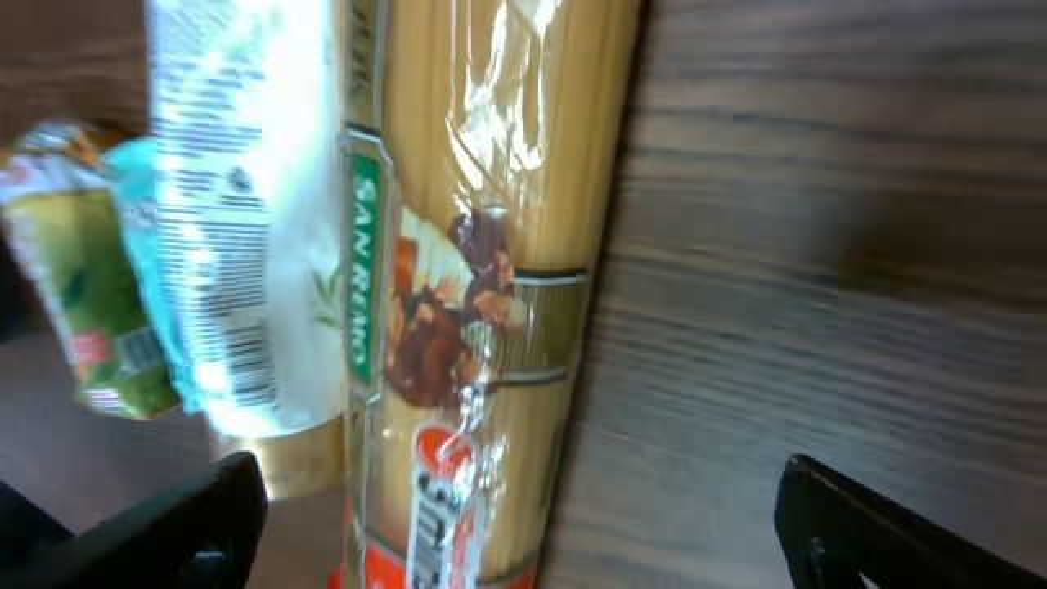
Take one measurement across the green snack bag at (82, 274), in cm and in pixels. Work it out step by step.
True size ≈ 13.5 cm
Opposite edges: (47, 123), (115, 415)
Apparent size = √((115 - 47)² + (415 - 123)²) = 300 px
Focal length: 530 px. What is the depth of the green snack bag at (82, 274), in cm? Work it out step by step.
Depth = focal length × true size / apparent size = 530 × 13.5 / 300 = 23.9 cm
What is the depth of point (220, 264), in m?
0.165
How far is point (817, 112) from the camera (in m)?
0.113
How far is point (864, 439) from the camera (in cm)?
13.0
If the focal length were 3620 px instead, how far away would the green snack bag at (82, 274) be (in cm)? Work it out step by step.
Depth = focal length × true size / apparent size = 3620 × 13.5 / 300 = 162.9 cm
